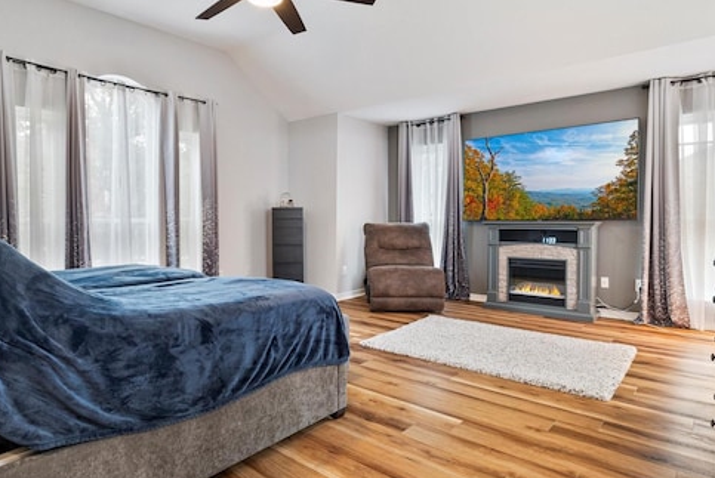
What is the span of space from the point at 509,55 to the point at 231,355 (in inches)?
143

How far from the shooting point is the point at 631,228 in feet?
15.9

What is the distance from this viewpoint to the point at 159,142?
4.21 meters

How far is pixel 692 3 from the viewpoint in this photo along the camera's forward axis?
3229 mm

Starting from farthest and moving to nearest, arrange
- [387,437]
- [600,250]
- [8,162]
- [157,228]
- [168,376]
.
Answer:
[600,250] > [157,228] > [8,162] > [387,437] > [168,376]

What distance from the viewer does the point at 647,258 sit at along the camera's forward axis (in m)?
4.53

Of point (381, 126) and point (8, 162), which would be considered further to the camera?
point (381, 126)

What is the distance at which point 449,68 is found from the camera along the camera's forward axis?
4321mm

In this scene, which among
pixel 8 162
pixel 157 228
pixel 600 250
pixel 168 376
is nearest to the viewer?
pixel 168 376

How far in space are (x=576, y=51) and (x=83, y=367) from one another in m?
4.18

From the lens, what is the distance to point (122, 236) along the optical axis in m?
3.94

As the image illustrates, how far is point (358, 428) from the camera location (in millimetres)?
2254

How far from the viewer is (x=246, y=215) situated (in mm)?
5237

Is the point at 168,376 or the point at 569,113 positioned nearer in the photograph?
the point at 168,376

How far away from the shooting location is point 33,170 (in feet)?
10.9

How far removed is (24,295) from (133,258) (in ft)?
10.1

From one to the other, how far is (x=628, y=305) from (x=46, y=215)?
5.64 m

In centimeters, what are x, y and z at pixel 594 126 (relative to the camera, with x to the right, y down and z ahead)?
(248, -120, 484)

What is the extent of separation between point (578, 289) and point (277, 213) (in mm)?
3428

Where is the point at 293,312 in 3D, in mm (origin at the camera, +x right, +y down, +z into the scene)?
(-311, 351, 2075)

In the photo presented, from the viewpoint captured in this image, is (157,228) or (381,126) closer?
(157,228)

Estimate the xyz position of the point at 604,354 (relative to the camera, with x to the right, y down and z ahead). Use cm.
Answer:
(182, 85, 350)

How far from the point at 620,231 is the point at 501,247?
118 centimetres
